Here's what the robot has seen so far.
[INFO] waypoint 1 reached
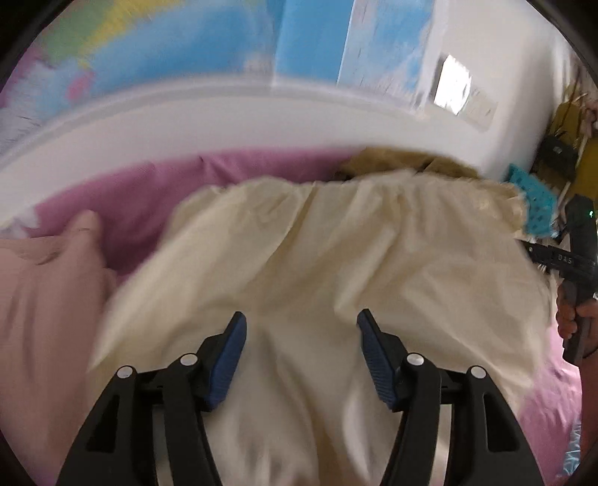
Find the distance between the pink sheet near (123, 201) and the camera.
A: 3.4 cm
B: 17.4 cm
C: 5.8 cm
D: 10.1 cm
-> B
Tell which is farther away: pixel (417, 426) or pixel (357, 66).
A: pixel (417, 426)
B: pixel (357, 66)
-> B
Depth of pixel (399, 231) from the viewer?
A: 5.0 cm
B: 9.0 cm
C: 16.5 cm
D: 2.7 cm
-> C
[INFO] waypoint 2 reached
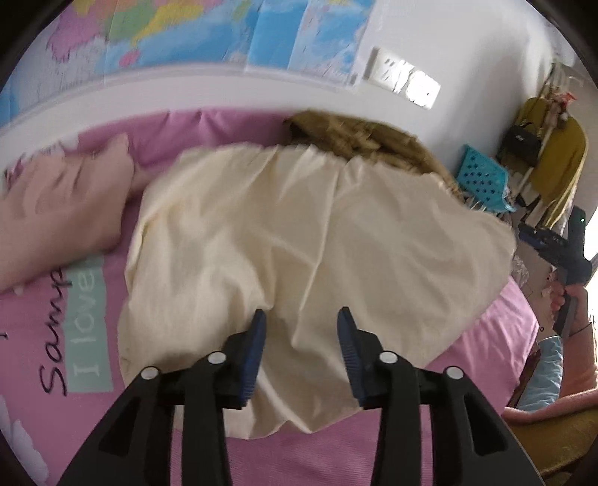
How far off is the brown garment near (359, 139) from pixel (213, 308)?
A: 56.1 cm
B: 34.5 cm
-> B
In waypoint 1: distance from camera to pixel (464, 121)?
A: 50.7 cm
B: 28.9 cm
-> B
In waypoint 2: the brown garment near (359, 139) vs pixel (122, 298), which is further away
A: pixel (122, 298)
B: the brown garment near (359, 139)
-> B
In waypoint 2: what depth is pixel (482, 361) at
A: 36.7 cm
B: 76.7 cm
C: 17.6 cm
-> C
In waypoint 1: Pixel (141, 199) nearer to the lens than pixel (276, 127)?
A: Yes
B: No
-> A
